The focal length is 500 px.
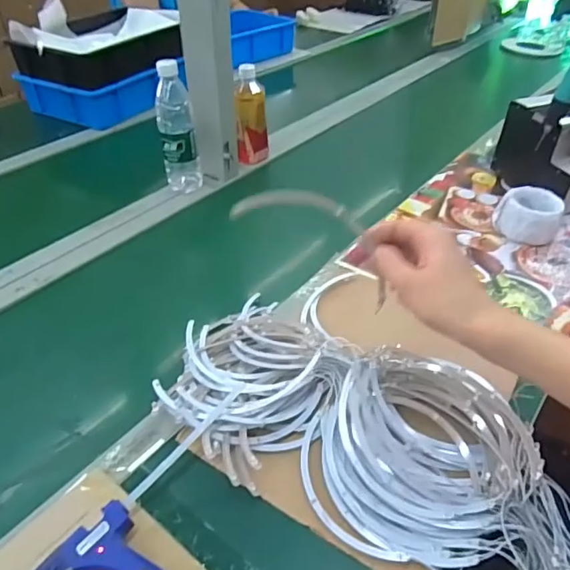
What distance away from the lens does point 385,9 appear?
2.144 m

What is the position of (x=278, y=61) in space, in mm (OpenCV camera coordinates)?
(-21, -737, 1649)

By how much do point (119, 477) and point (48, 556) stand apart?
0.092 meters

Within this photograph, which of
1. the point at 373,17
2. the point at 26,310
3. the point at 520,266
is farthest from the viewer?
the point at 373,17

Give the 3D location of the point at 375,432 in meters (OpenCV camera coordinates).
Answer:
(0.089, 0.145, 0.494)

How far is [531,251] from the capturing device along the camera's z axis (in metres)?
0.800

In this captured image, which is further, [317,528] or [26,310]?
[26,310]

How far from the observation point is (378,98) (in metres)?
1.445

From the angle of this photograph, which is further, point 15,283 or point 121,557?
point 15,283

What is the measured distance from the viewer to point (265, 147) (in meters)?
1.045

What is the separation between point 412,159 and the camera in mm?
1997

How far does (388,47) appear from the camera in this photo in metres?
2.349

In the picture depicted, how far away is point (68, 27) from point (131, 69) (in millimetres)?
264

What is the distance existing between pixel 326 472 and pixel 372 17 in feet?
7.215

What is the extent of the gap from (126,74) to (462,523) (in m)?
1.133

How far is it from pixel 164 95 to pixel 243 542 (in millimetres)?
699

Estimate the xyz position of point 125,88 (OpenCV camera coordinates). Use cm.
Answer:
(-37.2, -45.8, 116.8)

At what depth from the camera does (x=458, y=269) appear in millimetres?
393

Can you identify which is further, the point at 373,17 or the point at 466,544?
the point at 373,17

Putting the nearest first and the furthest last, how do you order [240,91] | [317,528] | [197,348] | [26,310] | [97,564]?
[97,564] → [317,528] → [197,348] → [26,310] → [240,91]

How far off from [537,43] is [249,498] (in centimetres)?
191.8

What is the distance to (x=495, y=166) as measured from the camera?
1.008 m

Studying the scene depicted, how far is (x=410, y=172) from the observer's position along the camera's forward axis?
2014mm
